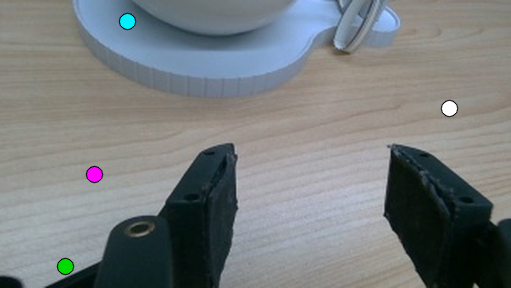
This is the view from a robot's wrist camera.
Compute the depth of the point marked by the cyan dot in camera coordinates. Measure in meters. roughly 0.224m
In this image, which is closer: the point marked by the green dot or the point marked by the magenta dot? the point marked by the green dot
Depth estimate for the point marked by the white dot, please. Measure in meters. roughly 0.249m
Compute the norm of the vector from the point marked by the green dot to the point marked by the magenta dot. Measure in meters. roughly 0.044m
